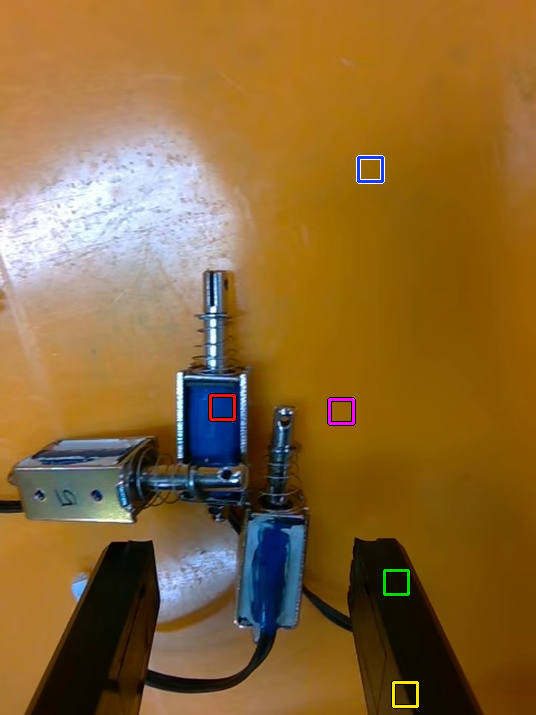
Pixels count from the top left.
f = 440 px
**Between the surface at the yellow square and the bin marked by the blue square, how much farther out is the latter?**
3.5 centimetres.

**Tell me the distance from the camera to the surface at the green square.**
8.7 centimetres.

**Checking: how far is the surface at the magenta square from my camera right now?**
11.3 centimetres.

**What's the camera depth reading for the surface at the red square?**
9.7 centimetres.

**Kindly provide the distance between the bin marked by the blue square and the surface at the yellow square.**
10.0 centimetres.

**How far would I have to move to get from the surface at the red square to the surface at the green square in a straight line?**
5.0 centimetres.

